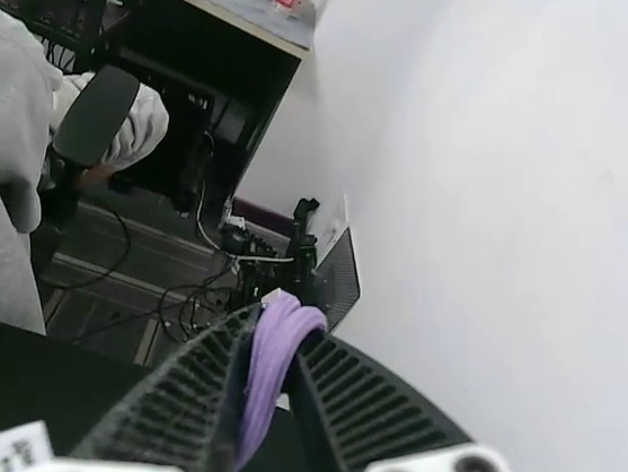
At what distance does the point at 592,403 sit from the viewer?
20.02 inches

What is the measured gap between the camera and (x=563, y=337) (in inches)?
22.41

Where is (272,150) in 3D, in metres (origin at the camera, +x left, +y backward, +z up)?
(0.151, -1.839, 0.308)

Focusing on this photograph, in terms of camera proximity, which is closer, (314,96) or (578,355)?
(578,355)

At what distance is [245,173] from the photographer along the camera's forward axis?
6.334ft

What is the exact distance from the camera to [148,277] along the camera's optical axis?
1.64 metres

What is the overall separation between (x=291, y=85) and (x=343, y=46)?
0.22m

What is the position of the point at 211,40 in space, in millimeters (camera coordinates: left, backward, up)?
(331, -1647, 632)

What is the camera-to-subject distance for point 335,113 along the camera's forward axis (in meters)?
1.67

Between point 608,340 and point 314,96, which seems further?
point 314,96

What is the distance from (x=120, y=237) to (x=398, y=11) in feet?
3.67

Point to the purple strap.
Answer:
[272, 349]

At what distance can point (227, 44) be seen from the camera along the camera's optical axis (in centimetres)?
166.1

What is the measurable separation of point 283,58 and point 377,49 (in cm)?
35.5

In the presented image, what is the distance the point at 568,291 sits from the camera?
1.912ft

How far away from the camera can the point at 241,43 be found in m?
1.67

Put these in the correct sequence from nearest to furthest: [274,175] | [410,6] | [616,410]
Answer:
[616,410], [410,6], [274,175]

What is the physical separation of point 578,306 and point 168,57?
149.7cm
